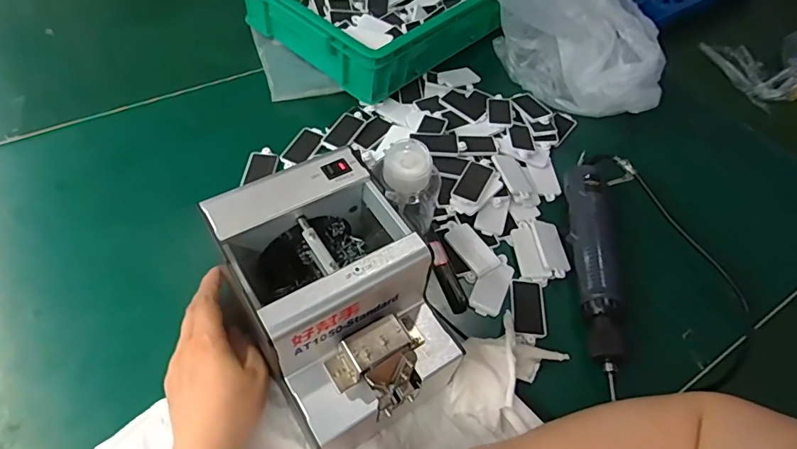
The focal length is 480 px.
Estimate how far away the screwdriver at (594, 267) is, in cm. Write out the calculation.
Opposite edges: (580, 162), (615, 399)
Real size across the line of sight ≈ 24.8 cm
Size in the image = sqrt((615 - 580)^2 + (399 - 162)^2) = 240 px
Depth = focal length * real size / size in the image = 480 * 24.8 / 240 = 49.6 cm
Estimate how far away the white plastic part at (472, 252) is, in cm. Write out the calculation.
Opposite edges: (449, 222), (490, 270)
Real size across the line of sight ≈ 6.8 cm
Size in the image = sqrt((490 - 449)^2 + (270 - 222)^2) = 63 px
Depth = focal length * real size / size in the image = 480 * 6.8 / 63 = 51.8 cm
